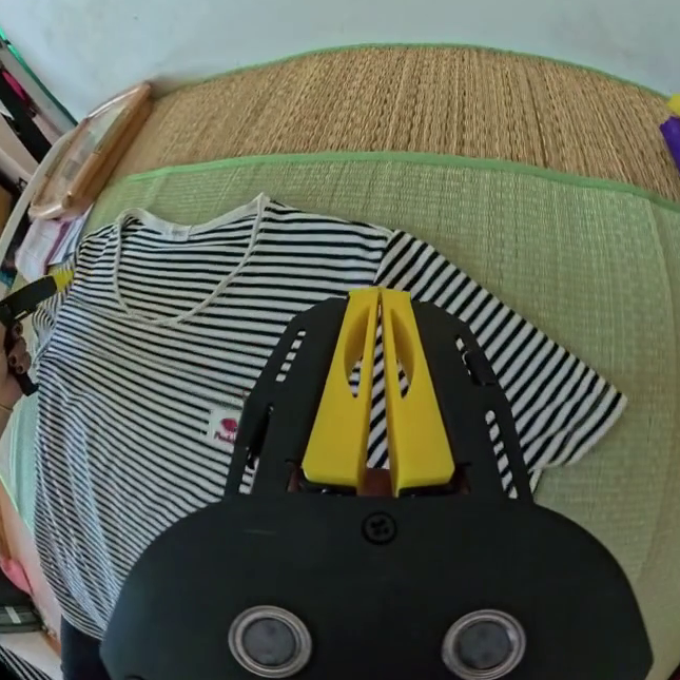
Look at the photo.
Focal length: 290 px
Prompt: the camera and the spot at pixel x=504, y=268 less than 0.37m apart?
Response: yes

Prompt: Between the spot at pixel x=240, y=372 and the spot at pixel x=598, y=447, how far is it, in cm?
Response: About 33.6cm.

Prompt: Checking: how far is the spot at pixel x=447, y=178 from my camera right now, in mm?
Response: 271mm or so.

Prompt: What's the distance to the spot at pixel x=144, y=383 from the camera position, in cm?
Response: The depth is 32.6cm.

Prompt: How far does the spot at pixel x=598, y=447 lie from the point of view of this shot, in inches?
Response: I'd say 7.2in.

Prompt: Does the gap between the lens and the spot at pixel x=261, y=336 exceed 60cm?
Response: no

